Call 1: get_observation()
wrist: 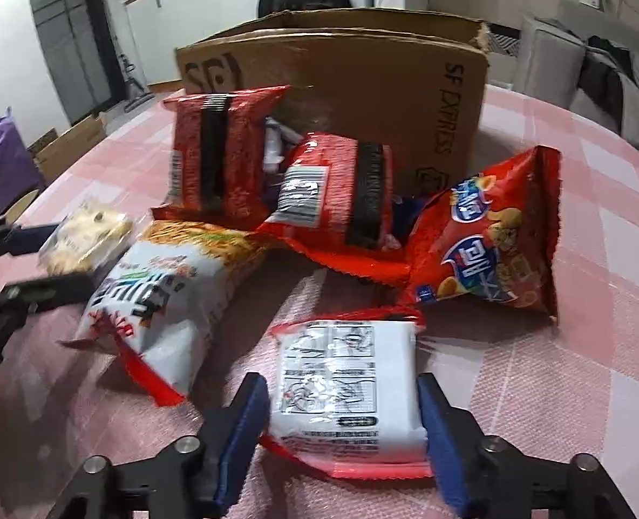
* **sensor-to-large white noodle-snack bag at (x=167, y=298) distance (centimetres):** 12.1
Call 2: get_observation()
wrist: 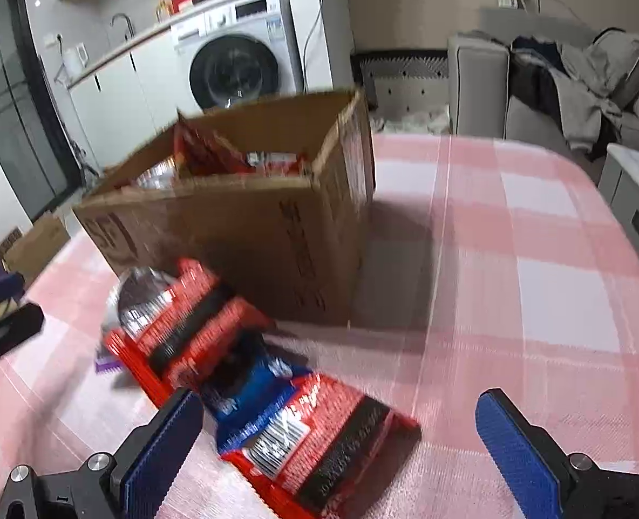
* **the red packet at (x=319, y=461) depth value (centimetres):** 12.3
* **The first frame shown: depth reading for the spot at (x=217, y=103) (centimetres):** 13.7
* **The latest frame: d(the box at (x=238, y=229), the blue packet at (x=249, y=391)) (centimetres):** 8.5
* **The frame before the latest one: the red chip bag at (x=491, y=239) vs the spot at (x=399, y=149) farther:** spot at (x=399, y=149)
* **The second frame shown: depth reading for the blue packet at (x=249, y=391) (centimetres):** 16.1
